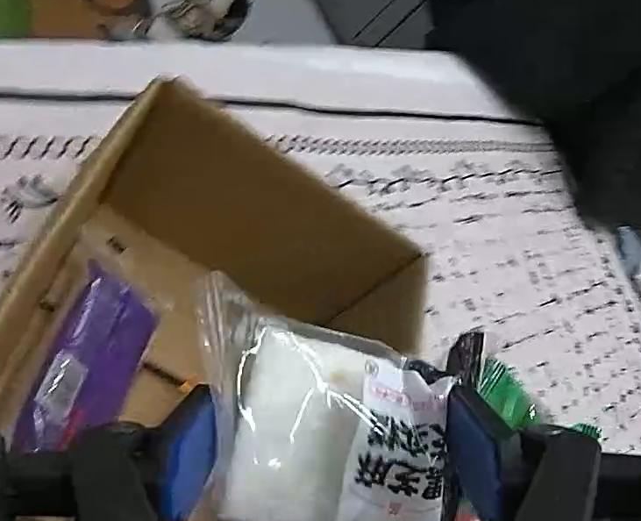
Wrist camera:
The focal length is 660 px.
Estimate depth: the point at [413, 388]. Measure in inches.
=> 5.7 inches
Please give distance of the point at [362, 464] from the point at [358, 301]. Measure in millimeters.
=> 208 millimeters
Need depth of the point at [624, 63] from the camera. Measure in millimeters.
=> 577 millimeters
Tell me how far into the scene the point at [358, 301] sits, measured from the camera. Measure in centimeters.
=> 34.3 centimeters
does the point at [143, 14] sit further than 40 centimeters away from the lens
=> yes
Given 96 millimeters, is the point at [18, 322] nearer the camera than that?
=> no
